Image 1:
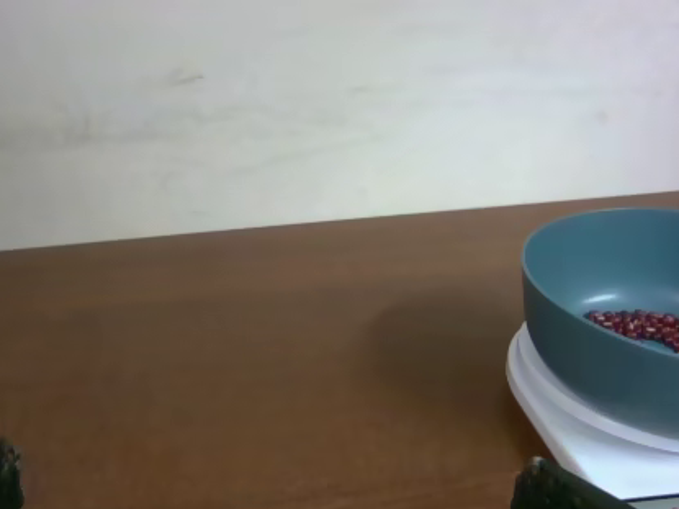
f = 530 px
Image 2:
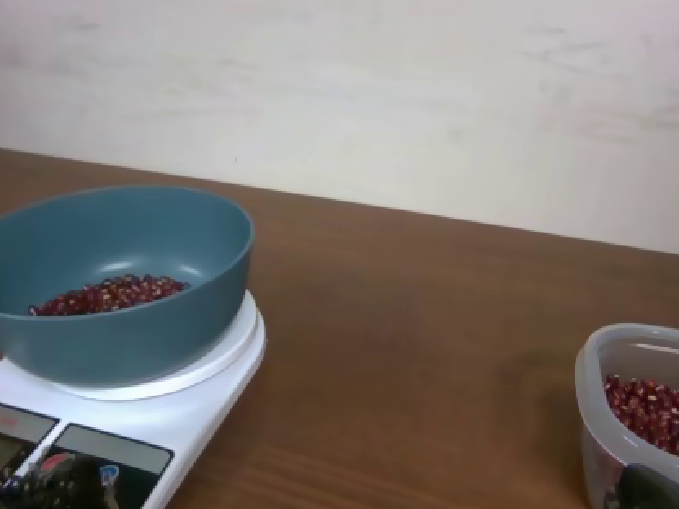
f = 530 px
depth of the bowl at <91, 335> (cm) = 25.7
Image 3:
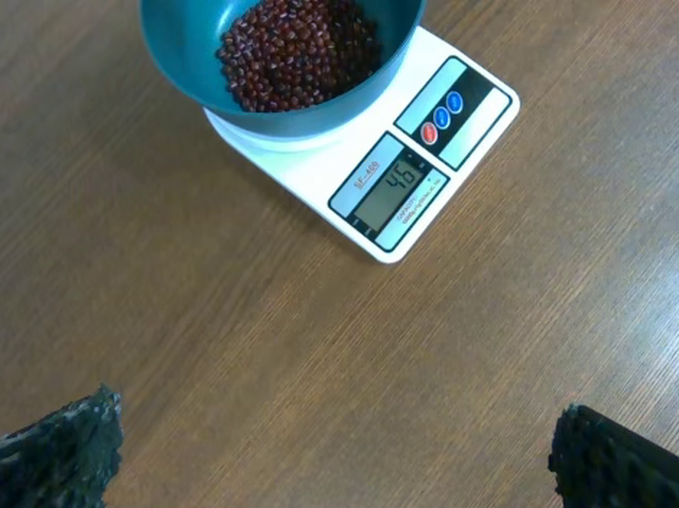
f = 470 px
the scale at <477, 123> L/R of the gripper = right
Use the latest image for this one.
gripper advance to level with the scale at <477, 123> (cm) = 26.3
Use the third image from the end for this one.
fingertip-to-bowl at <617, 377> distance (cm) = 22.0
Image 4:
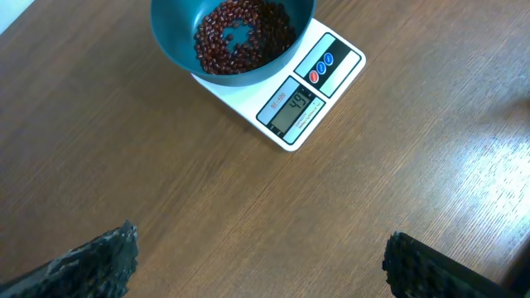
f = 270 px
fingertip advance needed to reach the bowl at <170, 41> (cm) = 23.6
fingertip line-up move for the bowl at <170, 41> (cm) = 10.2 to the left / 5.0 up
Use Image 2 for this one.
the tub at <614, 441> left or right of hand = right
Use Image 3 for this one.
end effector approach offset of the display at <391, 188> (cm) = 23.9
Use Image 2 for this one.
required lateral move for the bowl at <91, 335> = left
